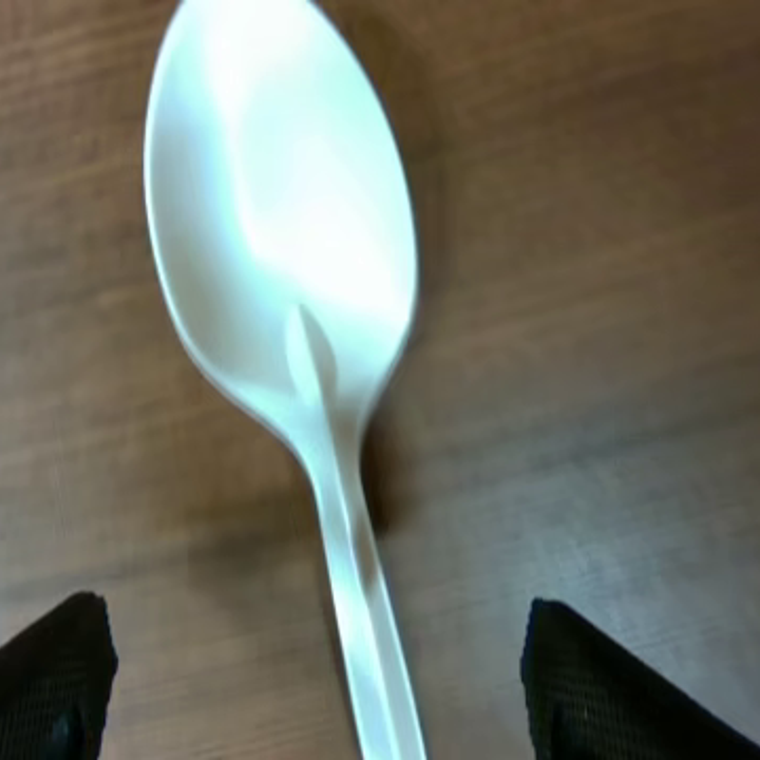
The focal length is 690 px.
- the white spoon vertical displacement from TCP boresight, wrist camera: up: 5.2 centimeters
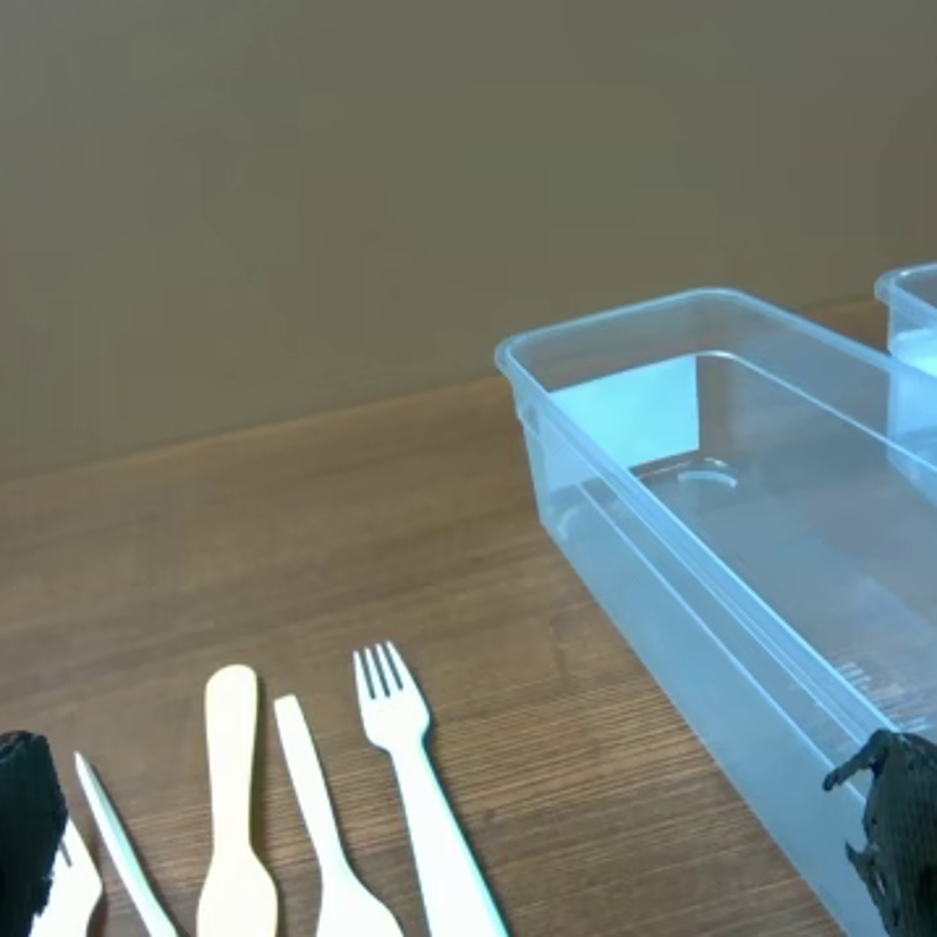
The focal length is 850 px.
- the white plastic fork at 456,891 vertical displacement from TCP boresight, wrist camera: down: 17.1 centimeters
